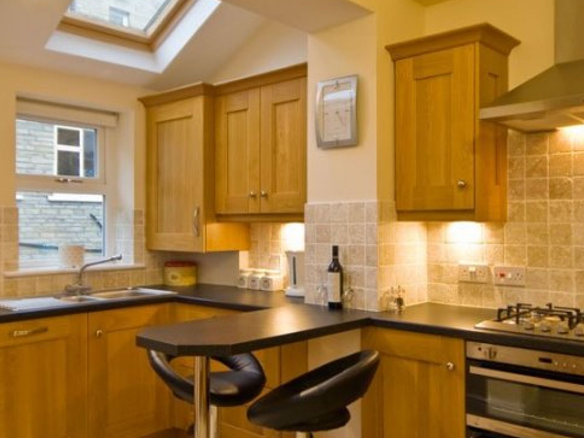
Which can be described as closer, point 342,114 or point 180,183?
point 342,114

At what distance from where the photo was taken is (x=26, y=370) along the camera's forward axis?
2811 millimetres

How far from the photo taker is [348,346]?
2771 millimetres

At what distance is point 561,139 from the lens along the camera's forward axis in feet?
8.97

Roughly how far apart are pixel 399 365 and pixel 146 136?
2.44 metres

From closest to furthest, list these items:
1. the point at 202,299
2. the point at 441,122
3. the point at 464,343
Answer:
the point at 464,343 < the point at 441,122 < the point at 202,299

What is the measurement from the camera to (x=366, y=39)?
2.95m

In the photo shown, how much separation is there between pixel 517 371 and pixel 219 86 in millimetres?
2398

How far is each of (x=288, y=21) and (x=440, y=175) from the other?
1.05 meters

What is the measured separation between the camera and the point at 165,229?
3.98m

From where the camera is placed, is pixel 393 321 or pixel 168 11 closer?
pixel 393 321

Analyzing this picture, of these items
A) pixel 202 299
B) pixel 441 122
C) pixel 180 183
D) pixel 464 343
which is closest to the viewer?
pixel 464 343

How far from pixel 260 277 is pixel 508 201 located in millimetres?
1562

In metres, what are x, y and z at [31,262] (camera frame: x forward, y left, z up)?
(3.66, 1.59, -0.27)

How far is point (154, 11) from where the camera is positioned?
3875 millimetres

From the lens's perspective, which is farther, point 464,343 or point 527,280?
point 527,280

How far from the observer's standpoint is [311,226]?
3.11 m

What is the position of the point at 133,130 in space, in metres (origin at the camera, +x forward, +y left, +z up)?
(4.06, 1.05, 0.58)

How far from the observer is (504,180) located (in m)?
2.86

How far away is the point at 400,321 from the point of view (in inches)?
101

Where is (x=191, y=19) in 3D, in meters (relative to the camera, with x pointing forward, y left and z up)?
(3.79, 0.61, 1.20)

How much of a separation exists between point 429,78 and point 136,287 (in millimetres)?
2264

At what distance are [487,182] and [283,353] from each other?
1223 millimetres
